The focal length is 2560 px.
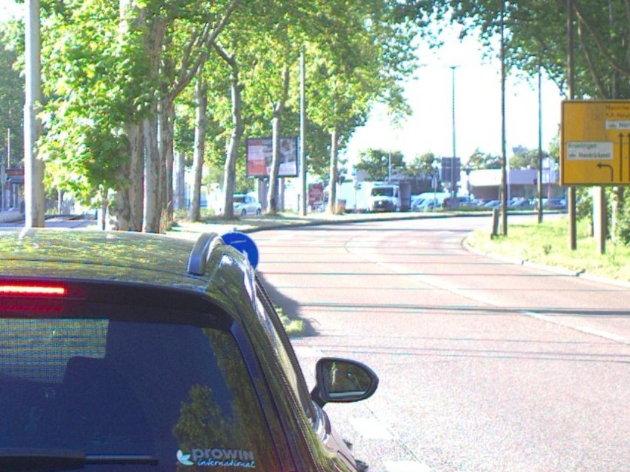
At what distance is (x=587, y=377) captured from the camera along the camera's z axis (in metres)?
23.2

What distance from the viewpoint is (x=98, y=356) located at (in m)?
4.81

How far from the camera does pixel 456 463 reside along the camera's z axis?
49.7 ft

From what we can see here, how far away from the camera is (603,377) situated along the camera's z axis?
2319 centimetres

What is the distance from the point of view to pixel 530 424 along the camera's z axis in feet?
59.4

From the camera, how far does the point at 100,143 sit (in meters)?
40.9

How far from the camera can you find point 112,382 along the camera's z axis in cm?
497

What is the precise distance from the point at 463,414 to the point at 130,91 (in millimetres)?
22996

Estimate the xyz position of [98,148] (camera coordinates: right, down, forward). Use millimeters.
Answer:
(-3436, -1381, 40394)

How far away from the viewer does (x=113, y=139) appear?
4058 cm

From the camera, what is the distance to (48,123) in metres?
42.6

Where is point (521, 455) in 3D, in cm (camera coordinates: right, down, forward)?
(126, 134, 1573)

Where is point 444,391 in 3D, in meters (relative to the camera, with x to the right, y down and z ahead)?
(1.06, 1.27, 21.14)
